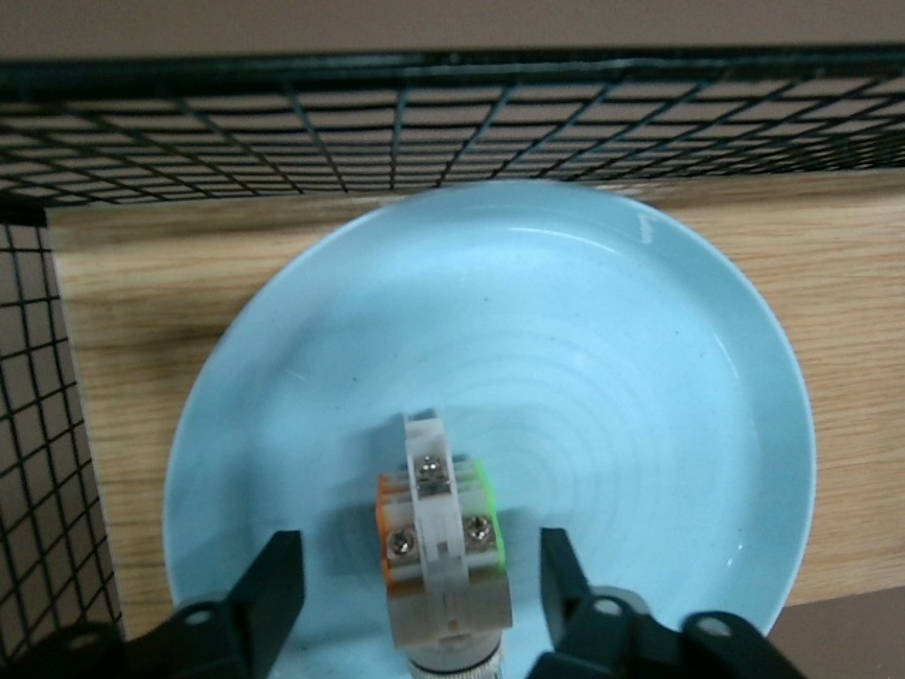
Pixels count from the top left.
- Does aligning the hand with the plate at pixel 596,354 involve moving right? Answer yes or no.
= yes
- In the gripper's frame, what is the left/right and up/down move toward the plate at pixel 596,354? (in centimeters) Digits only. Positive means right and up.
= 5.2, 5.9
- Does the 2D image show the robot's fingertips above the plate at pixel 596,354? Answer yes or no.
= no
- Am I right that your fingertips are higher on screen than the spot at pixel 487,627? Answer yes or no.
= yes
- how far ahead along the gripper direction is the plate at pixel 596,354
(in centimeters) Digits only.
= 0.6
